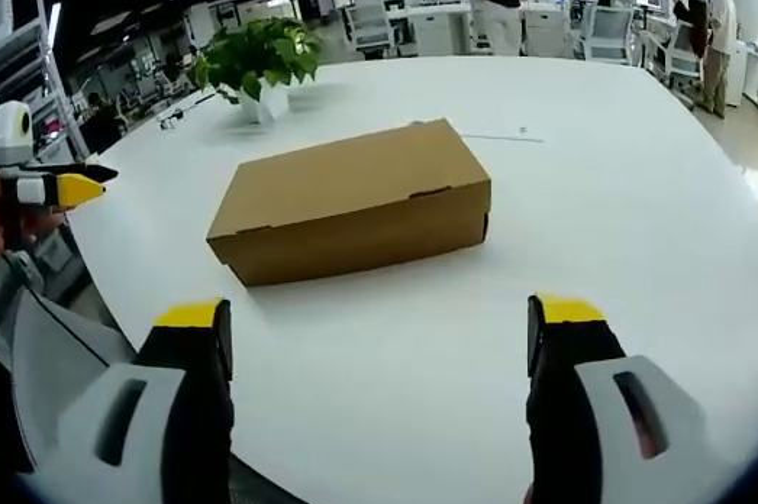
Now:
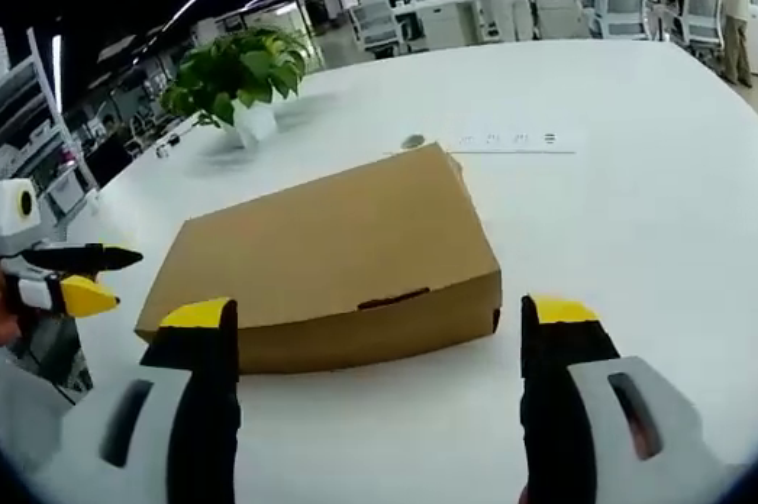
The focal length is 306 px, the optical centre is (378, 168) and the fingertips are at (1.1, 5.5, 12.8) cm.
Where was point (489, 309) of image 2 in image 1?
[480, 213]
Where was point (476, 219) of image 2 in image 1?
[474, 158]
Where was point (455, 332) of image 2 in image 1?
[455, 236]
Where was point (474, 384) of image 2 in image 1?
[472, 276]
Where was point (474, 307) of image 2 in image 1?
[470, 211]
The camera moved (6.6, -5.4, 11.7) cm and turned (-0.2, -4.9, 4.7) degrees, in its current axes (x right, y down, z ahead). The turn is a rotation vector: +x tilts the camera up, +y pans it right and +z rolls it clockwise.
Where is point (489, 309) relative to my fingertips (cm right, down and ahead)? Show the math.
In image 1: (480, 213)
Lens distortion: too large to triangulate
Depth ≈ 17.2 cm
Right of the camera ≈ 7.1 cm
Down from the camera ≈ 9.0 cm
From the fingertips = (right, down, depth) - fingertips = (7.1, 9.0, 17.2) - (1.1, 5.5, 12.8) = (6.0, 3.5, 4.4) cm
Is that point where the fingertips would close? no
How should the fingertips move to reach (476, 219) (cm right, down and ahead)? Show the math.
In image 1: (474, 158)
Lens distortion: small
With the camera's turn undone = (474, 158) rotated by (0.2, 4.9, -4.7) degrees = (502, 147)
Shift in y = 147 - 219 = -72 px
Pixels from centre = 147 - 168 = -21 px
Depth = (focal length * move down - pixels from centre * move ahead) / shift = (306 * (-5.4) - (-21) * 11.7) / (-72) = (-1652.4 - (-245.7)) / (-72) = -1406.7 / (-72) = 19.5 cm
Right of the camera ≈ 6.5 cm
Down from the camera ≈ 3.4 cm
From the fingertips = (right, down, depth) - fingertips = (6.5, 3.4, 19.5) - (1.1, 5.5, 12.8) = (5.4, -2.1, 6.7) cm
Is that point where the fingertips would close? no
